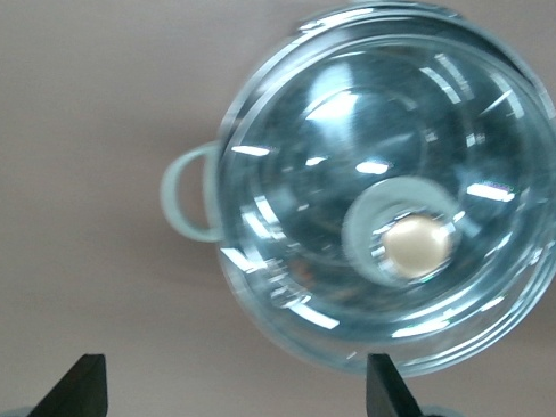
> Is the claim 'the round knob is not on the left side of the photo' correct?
yes
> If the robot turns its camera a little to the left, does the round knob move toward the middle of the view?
no
